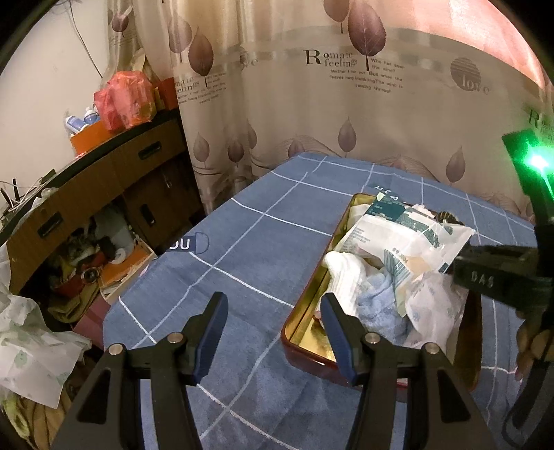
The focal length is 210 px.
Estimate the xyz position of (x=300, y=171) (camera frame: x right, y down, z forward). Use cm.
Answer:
(5.8, -14.5, 44.4)

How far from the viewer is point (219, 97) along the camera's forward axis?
19.82 inches

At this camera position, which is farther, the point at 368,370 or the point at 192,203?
the point at 192,203

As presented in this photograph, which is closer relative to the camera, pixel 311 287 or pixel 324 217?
pixel 311 287

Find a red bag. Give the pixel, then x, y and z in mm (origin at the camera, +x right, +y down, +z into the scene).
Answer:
[125,100], at (-481, -448, 455)

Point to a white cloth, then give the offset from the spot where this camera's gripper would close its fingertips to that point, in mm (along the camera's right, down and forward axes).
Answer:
(341, 273), offset (61, -3, 52)

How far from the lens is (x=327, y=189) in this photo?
15.19 inches

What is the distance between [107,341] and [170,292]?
4.49 inches

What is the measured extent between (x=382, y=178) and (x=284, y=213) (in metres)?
0.238

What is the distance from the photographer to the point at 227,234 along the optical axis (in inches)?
12.28

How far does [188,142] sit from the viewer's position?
529mm

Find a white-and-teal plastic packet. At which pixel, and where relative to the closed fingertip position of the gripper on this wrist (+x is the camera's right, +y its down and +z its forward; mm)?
(405, 239), offset (107, -34, 19)

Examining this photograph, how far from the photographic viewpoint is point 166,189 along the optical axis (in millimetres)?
713

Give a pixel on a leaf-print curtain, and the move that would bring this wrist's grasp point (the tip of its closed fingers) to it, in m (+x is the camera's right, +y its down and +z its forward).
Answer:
(294, 87), offset (0.053, -0.405, 0.292)

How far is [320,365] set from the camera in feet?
0.421

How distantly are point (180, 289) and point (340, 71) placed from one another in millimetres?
519

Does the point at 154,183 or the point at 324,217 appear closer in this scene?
the point at 324,217

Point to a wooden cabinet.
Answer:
(87, 194)

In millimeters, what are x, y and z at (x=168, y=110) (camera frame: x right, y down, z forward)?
(-372, -455, 586)

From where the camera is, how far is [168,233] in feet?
2.593

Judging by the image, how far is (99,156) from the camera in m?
0.437

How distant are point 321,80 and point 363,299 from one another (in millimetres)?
478

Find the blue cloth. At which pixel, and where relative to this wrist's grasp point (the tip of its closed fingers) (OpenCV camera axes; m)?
(249, 242), offset (-0.032, -0.029, 0.165)
